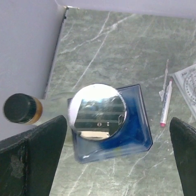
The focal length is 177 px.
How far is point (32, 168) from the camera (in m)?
0.095
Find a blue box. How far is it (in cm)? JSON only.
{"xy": [138, 137], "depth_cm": 13.5}
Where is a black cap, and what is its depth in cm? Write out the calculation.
Position in the image: (19, 108)
Opposite edges: (3, 108), (36, 108)
Size in pixels = 36 - 3 = 33 px
Actual size ≈ 2.9 cm
Distance from the camera = focal length * actual size / size in pixels = 177 * 2.9 / 33 = 15.6 cm
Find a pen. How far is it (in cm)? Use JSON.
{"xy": [166, 104], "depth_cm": 39.8}
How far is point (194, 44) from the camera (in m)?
0.430
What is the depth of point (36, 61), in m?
0.418
